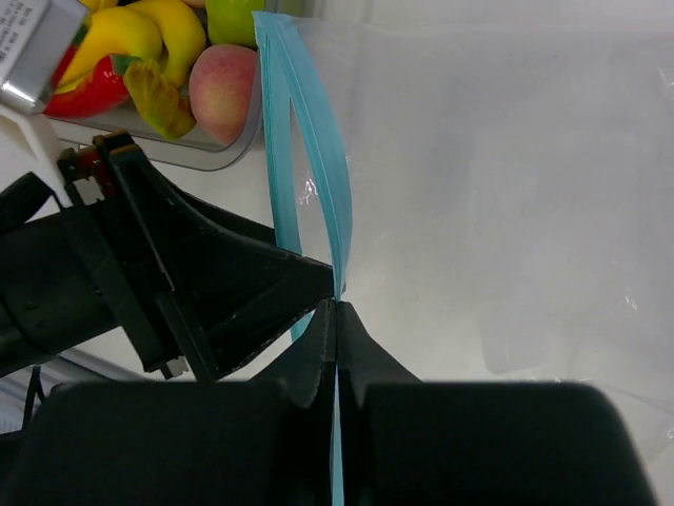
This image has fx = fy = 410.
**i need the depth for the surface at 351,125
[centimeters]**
33.6cm

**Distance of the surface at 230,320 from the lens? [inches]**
7.1in

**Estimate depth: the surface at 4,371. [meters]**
0.163m

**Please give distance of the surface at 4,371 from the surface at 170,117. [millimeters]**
207mm

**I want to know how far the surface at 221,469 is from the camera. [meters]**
0.030m

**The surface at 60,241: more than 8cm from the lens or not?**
yes

